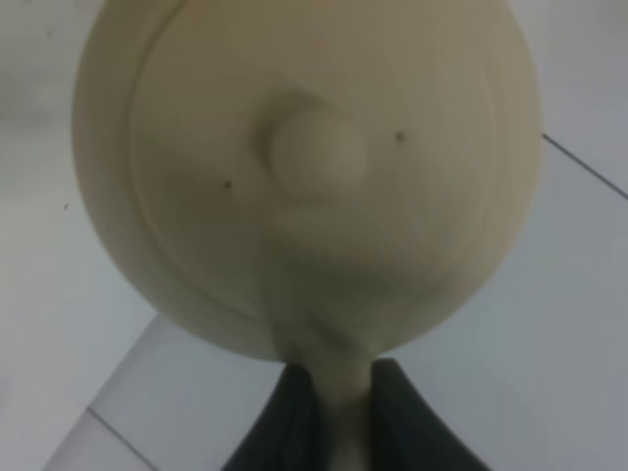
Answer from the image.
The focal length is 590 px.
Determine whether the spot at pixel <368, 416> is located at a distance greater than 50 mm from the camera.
yes
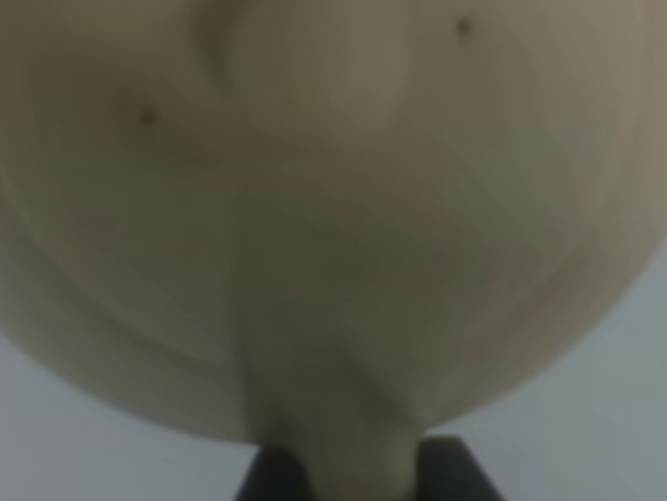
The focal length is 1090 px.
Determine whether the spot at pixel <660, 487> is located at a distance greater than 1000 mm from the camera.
no
